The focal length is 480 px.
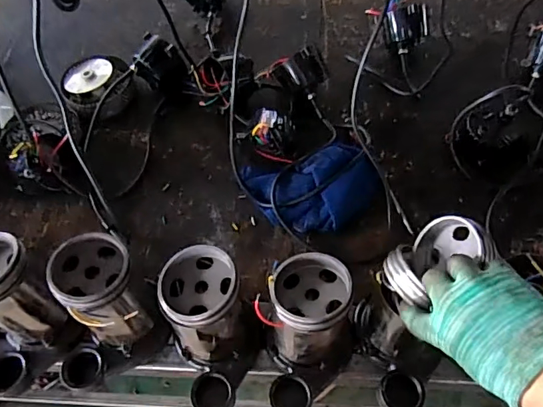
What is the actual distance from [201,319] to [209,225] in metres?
0.280

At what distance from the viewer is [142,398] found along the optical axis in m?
1.246

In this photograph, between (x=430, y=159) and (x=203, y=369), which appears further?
(x=430, y=159)

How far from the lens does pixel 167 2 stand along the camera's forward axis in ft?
3.541

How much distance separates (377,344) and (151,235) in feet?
1.277

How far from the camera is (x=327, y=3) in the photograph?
1.050 metres

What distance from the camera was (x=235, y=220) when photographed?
2.555 ft

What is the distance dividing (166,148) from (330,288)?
1.517 feet

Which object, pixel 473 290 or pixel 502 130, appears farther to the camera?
pixel 502 130

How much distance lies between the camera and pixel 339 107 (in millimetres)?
896

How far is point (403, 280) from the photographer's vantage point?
494 mm

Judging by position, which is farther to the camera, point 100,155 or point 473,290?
point 100,155

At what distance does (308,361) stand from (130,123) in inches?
22.01

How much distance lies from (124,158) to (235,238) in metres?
0.269

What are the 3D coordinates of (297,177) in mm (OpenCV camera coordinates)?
(42, -43, 772)

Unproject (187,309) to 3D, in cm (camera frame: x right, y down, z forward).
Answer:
(-9.3, 11.7, 52.8)

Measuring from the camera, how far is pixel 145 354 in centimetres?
65.5

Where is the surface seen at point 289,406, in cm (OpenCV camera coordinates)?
(2.2, 25.8, 60.8)

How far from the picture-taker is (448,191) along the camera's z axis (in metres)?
0.796

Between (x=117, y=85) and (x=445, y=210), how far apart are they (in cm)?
62.7

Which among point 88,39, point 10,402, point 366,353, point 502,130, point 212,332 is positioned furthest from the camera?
point 10,402

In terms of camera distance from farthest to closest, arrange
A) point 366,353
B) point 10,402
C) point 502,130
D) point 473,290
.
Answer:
point 10,402
point 502,130
point 366,353
point 473,290

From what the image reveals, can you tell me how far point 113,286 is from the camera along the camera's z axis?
1.771 ft
